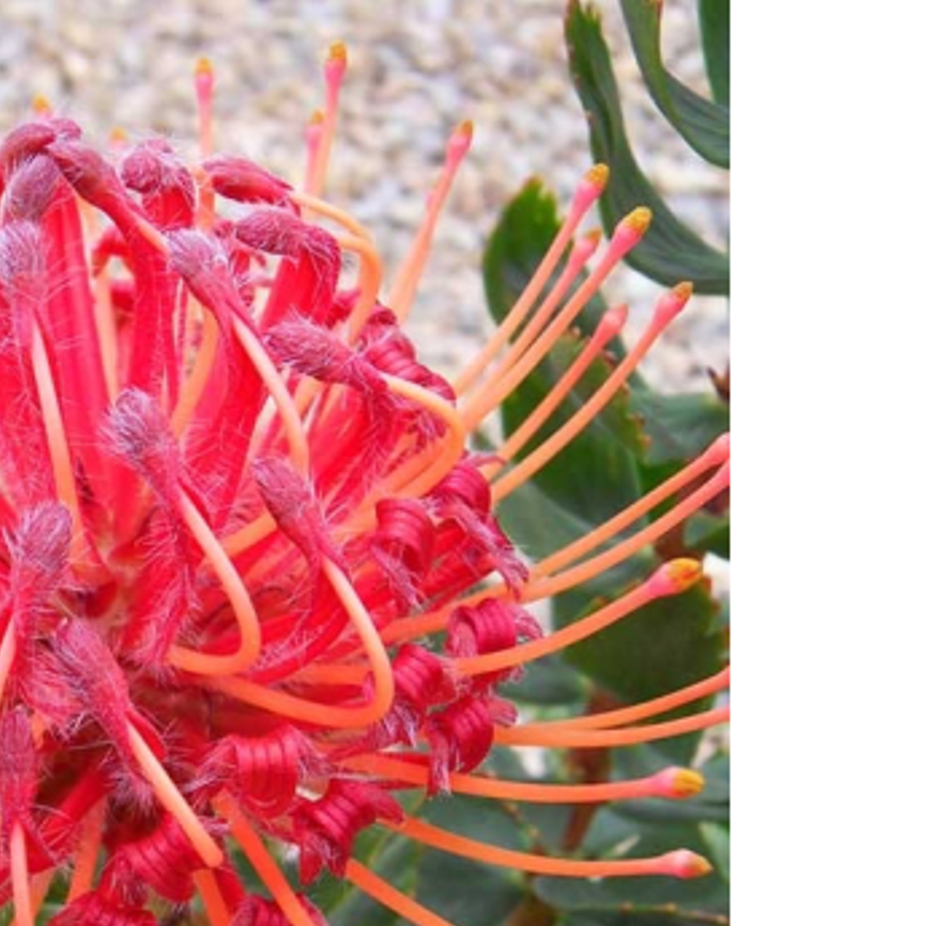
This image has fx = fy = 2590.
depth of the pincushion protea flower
about 25.2 centimetres
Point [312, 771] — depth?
about 23.5 centimetres
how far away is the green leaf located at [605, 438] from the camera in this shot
about 28.6 centimetres
